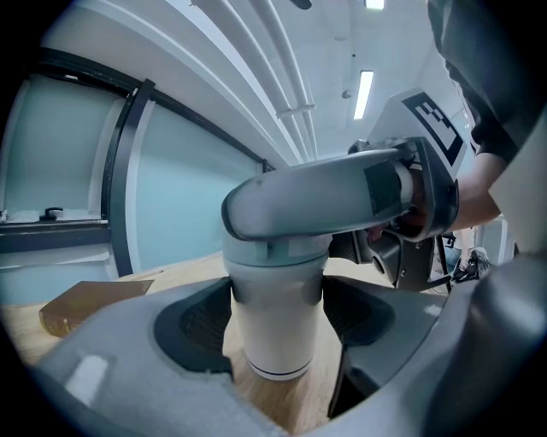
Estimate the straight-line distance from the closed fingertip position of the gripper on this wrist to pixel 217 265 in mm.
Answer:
457

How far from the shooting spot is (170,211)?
0.74m

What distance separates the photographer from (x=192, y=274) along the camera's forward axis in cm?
37.4

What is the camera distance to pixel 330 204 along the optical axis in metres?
0.05

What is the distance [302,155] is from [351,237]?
259.8cm

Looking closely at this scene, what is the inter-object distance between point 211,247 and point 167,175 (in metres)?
0.69

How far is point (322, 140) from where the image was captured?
337.6cm

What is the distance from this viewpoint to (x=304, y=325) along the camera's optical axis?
0.247 feet

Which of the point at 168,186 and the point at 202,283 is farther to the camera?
the point at 168,186

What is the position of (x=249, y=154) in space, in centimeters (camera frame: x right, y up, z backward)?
(-37.8, 85.4, -166.2)

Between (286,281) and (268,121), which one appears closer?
(286,281)

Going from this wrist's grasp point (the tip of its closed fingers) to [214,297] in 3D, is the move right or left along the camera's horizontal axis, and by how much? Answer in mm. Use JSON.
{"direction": "left", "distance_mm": 43}

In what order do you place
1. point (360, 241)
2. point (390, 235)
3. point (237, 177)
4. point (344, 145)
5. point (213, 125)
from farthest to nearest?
point (344, 145)
point (237, 177)
point (213, 125)
point (360, 241)
point (390, 235)

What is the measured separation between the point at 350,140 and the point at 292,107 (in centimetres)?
290.5

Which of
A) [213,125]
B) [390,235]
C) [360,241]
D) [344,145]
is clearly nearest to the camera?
[390,235]

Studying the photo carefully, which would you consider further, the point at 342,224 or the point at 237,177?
the point at 237,177

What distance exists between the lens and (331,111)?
2430mm

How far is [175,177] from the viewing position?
0.77m

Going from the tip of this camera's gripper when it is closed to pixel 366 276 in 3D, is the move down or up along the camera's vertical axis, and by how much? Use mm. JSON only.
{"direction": "down", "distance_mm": 114}

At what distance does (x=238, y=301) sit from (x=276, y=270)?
0.04 m

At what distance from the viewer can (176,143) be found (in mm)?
747

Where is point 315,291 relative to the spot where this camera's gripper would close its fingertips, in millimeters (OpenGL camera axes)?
(17, 5, 35)

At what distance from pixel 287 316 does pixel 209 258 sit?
0.61 metres

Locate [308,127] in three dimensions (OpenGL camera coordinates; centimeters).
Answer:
(42.3, 119.6, -150.4)

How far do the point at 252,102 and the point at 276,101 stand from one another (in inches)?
9.32

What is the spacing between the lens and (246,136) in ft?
4.23

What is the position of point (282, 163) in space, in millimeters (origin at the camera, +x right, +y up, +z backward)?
(105, 935, -2166)
